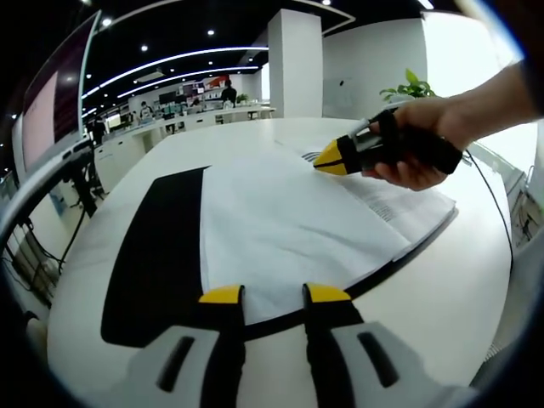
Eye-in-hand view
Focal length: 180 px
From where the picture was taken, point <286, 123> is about 0.78 meters away.
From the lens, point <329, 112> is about 3.21 meters away.
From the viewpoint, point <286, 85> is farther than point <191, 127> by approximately 0.38 meters.
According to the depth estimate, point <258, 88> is 5.79 meters from the camera.
